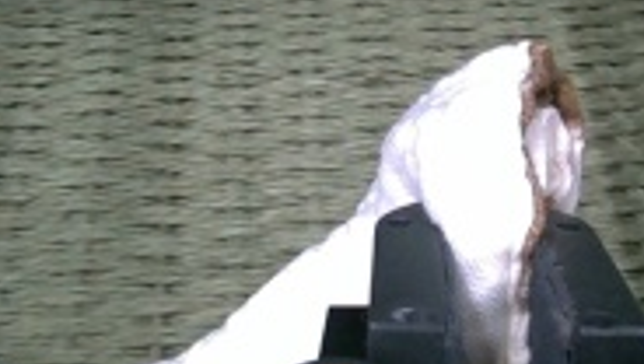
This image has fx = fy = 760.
[request] Need depth of the spot at pixel (113, 334) from the camera.
[reply] ~234 millimeters
[request] From this vantage point, how far off is the spot at pixel (502, 190)?
[reply] ~90 millimeters
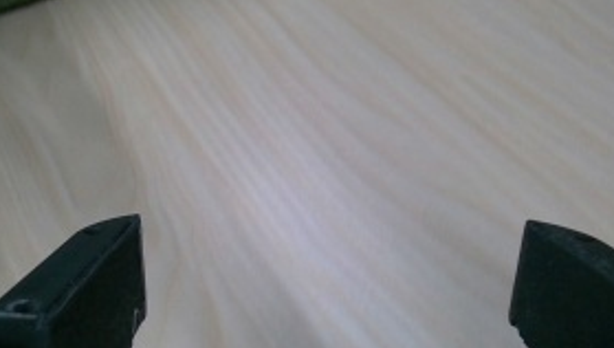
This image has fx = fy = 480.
[request] Need depth of the spot at pixel (293, 212) from the camera.
[reply] ~199 millimeters
[request] From this vantage point, how far off is the spot at pixel (520, 329)?
[reply] ~94 millimeters
